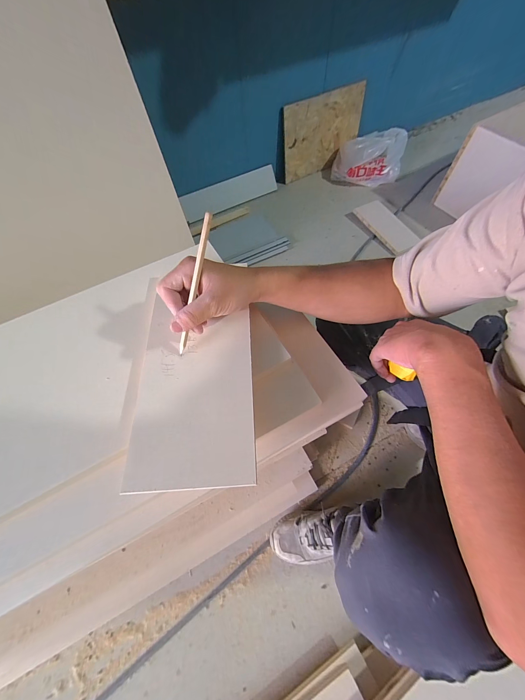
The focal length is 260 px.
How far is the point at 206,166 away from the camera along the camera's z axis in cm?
122.8

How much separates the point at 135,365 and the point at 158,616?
2.132 feet

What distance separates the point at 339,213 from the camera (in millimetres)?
1225

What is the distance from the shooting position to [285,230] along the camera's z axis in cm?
116.4

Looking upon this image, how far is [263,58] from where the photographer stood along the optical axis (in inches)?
35.76

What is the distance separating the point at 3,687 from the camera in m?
0.538

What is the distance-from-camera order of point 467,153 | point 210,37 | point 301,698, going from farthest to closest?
point 467,153, point 210,37, point 301,698

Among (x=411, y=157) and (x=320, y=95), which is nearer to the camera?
(x=320, y=95)

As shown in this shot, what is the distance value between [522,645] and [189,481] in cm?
27.4

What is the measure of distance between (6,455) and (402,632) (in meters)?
0.433

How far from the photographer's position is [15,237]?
2.629 feet

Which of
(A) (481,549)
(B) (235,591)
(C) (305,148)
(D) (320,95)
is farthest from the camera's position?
(C) (305,148)

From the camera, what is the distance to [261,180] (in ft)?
4.367

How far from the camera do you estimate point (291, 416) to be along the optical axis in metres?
0.321

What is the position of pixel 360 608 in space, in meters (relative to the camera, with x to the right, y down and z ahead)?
(0.092, 0.243, 0.243)

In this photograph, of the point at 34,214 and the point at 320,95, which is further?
the point at 320,95

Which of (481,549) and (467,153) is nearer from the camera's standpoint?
(481,549)

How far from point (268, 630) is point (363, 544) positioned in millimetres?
539

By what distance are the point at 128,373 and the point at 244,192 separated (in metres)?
1.270

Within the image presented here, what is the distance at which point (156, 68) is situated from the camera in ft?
2.583

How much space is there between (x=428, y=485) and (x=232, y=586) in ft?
1.836

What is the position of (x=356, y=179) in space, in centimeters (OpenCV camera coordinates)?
(46.9, -84.6, 128.6)

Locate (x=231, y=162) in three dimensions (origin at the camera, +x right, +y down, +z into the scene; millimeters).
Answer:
(-149, -913, 1259)
